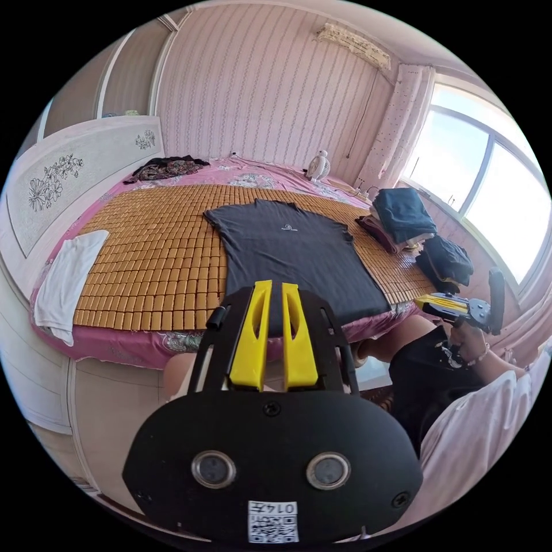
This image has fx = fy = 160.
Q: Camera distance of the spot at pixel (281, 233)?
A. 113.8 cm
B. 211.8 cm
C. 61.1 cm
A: C
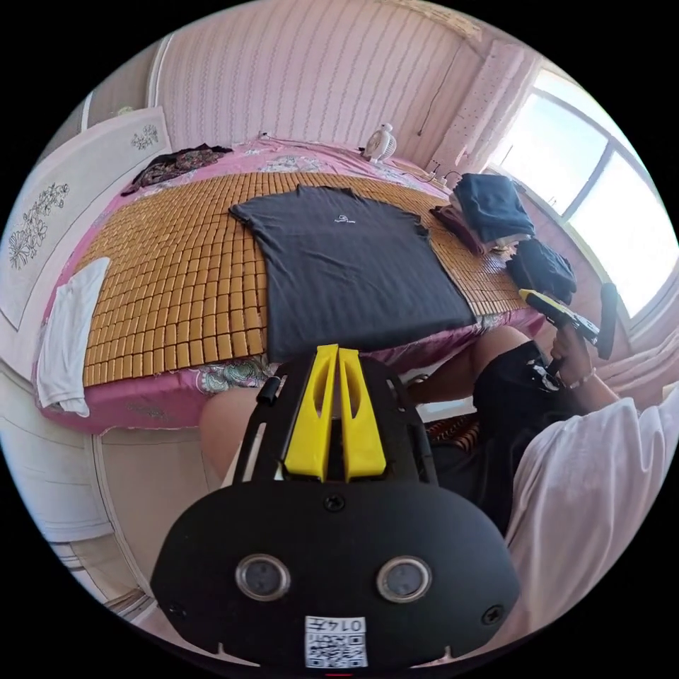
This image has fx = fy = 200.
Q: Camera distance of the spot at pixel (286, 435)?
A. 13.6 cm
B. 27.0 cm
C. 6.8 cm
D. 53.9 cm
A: C
